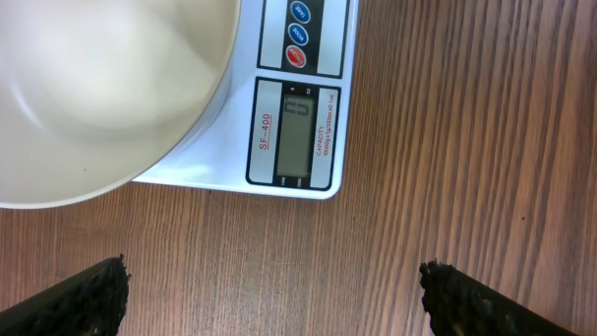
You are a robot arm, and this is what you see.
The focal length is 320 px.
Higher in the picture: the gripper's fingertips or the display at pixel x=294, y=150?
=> the display at pixel x=294, y=150
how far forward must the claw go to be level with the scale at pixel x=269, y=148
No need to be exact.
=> 12 cm
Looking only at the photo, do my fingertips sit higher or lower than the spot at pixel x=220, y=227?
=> lower
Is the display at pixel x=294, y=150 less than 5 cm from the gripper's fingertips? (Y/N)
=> N
